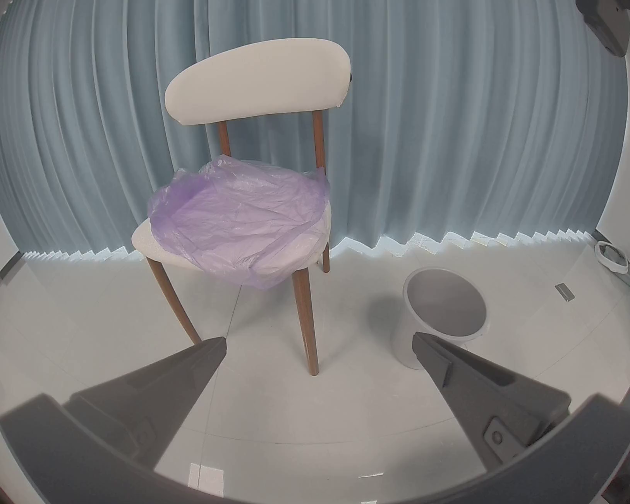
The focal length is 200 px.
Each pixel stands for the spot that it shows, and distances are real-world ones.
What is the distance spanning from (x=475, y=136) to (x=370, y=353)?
2.951ft

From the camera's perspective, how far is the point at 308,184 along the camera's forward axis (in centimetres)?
43.3

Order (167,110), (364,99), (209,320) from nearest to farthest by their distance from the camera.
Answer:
(167,110) → (364,99) → (209,320)

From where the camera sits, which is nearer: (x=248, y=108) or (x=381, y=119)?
(x=248, y=108)

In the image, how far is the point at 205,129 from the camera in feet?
2.045

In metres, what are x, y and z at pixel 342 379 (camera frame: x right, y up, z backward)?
(0.077, -0.362, -0.515)

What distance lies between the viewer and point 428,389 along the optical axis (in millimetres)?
455

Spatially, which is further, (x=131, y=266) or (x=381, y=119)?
(x=131, y=266)

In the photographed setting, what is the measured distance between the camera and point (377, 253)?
0.939 meters

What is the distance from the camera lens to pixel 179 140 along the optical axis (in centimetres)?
61.2

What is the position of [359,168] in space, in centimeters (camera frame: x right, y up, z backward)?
(17.9, 33.1, -74.6)

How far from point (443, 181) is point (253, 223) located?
853 millimetres

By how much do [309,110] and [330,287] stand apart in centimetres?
61.4

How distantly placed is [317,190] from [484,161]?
868 millimetres

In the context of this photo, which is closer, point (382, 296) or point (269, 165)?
point (269, 165)

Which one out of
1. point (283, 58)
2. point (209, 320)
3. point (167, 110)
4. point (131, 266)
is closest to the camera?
point (283, 58)

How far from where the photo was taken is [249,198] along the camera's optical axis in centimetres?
38.1

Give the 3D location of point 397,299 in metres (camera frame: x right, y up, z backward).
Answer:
(0.313, -0.185, -0.727)

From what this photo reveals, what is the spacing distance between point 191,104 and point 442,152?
2.965 feet

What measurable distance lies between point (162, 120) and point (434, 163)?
3.702 ft

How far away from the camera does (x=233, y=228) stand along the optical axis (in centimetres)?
28.7

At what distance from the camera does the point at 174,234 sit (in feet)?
0.867

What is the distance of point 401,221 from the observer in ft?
2.860
